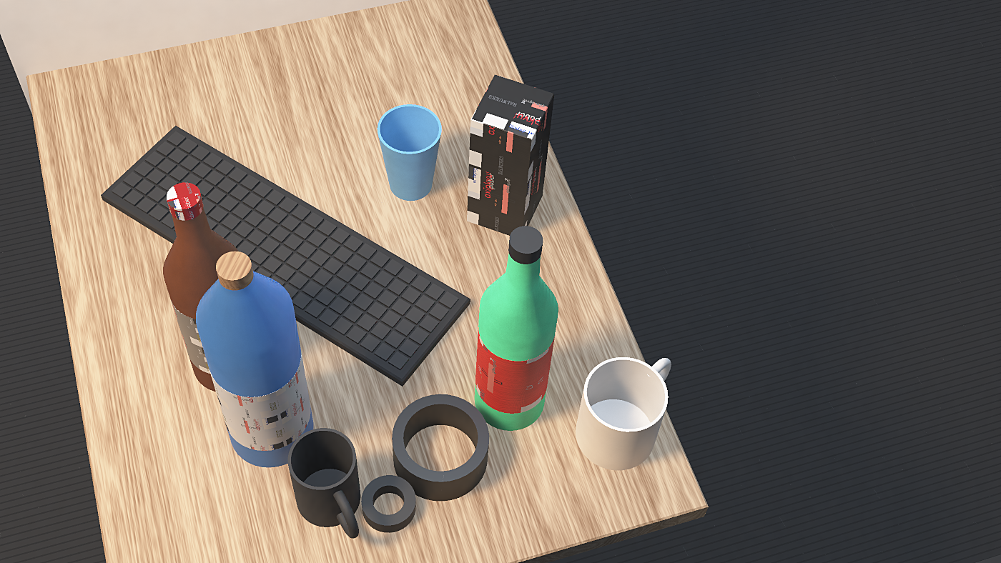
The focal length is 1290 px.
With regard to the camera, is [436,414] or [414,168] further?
[414,168]

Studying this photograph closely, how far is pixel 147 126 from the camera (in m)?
1.579

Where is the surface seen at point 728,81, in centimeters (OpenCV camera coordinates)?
(50.3, -44.1, 284.5)

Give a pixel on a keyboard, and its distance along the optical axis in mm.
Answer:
(299, 254), 1469 mm

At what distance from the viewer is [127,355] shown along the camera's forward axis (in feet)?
4.606

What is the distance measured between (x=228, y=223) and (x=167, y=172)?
0.107 metres

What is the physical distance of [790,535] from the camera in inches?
89.15

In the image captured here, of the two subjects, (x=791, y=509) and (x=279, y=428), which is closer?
(x=279, y=428)

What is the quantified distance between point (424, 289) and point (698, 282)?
3.938ft

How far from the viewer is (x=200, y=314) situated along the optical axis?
3.784 feet

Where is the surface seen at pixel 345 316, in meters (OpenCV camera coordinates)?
(-0.171, 0.039, 1.423)

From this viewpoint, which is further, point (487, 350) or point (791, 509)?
point (791, 509)

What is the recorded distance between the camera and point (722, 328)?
249.3 cm

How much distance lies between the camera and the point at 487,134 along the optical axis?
1.377 metres

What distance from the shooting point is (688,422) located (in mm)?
2378

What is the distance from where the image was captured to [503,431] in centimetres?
137.3

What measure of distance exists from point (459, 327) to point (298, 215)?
0.768 ft

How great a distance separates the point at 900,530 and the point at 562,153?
101.4 centimetres
